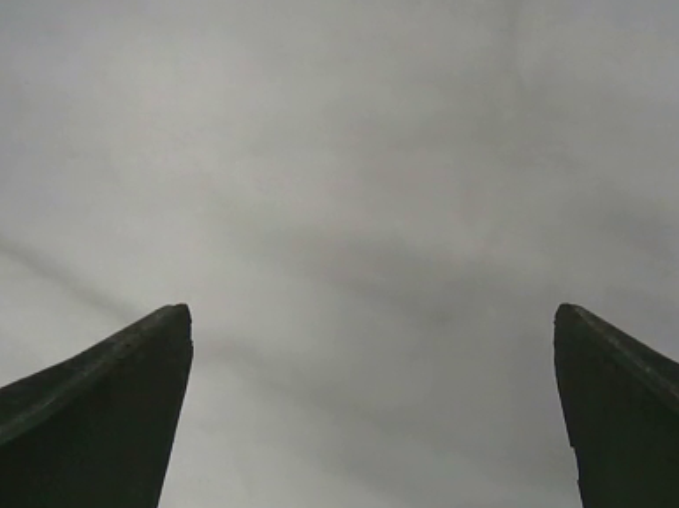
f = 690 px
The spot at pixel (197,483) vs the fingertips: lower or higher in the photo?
lower

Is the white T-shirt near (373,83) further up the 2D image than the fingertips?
yes

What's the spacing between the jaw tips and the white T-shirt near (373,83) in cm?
8.5 cm

